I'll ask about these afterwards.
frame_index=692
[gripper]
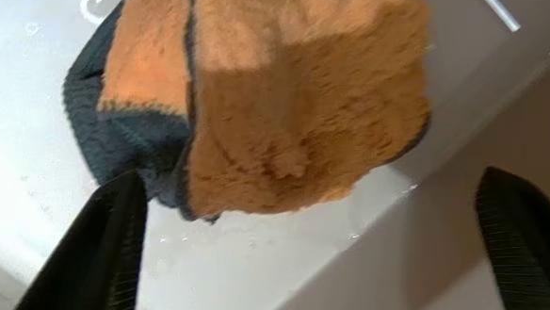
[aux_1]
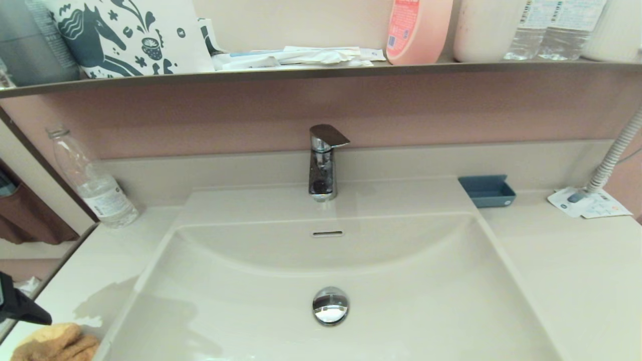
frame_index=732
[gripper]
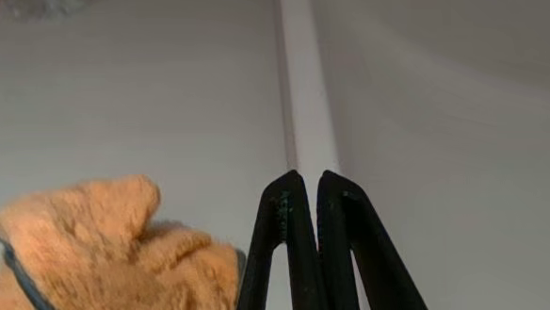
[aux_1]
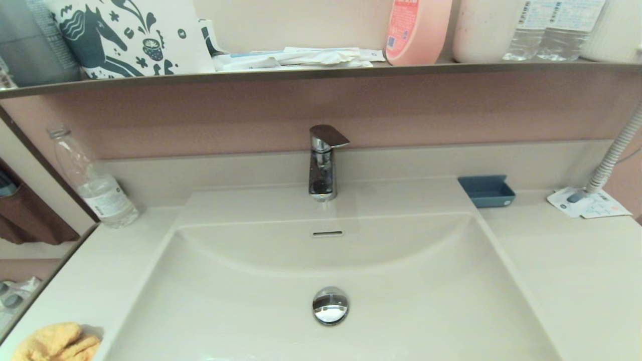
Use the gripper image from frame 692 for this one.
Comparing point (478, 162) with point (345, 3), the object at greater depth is point (478, 162).
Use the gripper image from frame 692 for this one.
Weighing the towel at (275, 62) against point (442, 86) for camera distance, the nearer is the towel at (275, 62).
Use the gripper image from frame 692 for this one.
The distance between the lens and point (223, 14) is 5.8 in.
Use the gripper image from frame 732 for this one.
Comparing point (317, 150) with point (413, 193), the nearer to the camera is point (317, 150).
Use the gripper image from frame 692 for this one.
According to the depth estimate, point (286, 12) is 6.0 in from the camera.
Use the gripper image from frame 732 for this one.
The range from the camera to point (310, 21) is 11.6 in.
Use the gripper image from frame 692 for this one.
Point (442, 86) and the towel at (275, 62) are 3.8 in apart.
